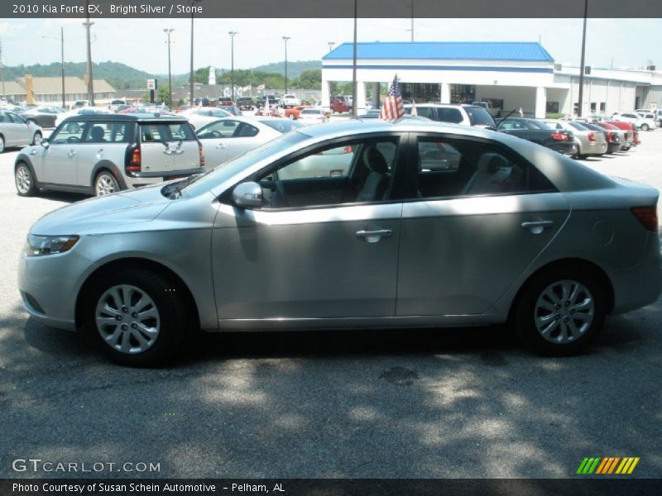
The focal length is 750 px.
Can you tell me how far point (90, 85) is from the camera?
180 ft

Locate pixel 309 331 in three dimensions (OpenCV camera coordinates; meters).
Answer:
(-0.18, 0.69, 6.15)

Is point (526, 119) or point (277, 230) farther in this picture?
point (526, 119)

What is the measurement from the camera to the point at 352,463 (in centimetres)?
390

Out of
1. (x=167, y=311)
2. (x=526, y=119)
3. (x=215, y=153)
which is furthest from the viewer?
(x=526, y=119)

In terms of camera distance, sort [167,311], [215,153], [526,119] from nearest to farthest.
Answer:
[167,311]
[215,153]
[526,119]

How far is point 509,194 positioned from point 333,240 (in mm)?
1328

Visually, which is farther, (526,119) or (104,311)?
(526,119)

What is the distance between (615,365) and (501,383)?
0.99 metres

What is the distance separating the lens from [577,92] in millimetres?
75000

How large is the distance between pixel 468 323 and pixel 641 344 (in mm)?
1548

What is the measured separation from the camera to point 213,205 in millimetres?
5164

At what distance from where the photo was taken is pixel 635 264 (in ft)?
18.0

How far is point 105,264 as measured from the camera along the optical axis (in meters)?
5.10

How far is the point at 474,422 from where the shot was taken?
174 inches

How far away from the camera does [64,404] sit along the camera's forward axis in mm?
4594

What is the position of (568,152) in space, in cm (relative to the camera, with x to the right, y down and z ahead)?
(879, -353, 2777)

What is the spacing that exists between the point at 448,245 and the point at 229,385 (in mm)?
1781

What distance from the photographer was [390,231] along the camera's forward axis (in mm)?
5184

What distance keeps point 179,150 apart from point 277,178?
26.0ft

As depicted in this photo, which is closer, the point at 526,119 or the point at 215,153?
the point at 215,153

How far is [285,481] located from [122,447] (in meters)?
0.95

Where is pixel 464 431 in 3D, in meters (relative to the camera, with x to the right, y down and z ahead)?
(0.76, 1.05, 4.30)
